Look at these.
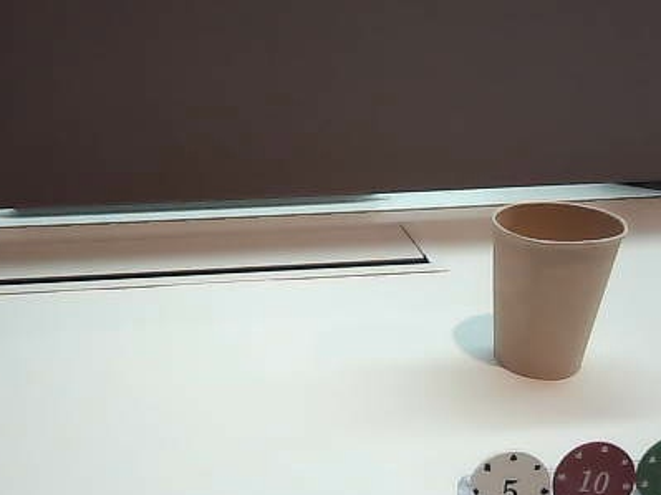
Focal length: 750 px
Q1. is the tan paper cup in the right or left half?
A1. right

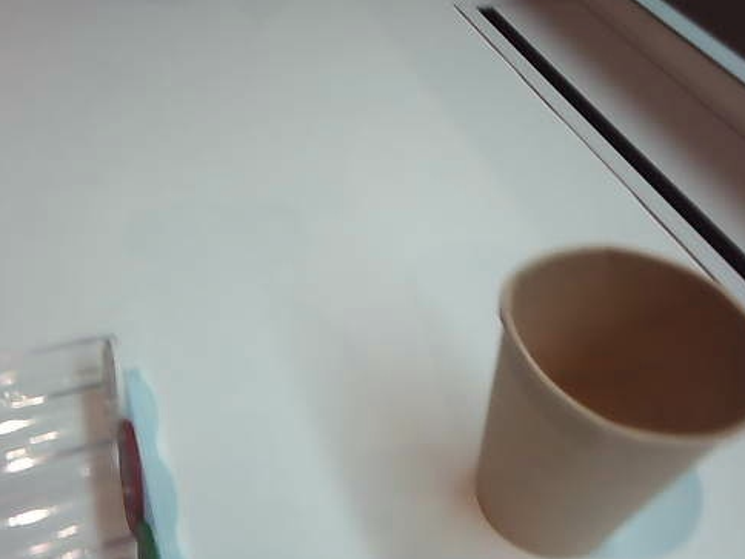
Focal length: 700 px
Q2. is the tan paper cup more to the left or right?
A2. right

